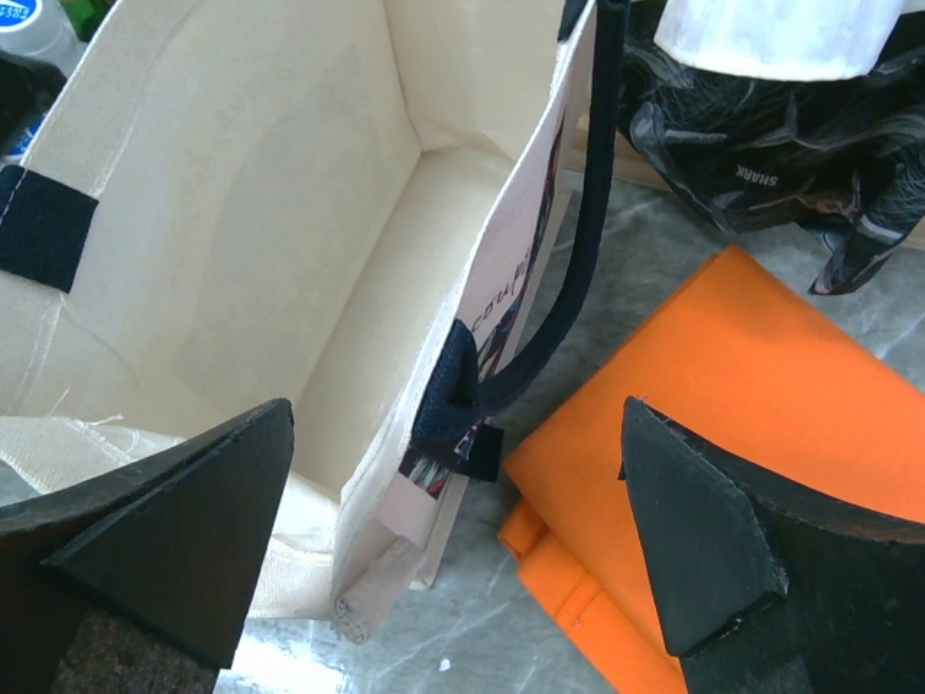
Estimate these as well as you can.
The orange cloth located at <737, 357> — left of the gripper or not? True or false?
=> false
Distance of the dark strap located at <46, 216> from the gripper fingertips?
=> That's about 16.2 centimetres.
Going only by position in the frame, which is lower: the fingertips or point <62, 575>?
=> In the frame, point <62, 575> appears lower than the fingertips.
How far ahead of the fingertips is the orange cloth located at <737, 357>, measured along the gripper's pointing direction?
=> Close to 16.3 centimetres.
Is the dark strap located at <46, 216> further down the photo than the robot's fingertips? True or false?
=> False.
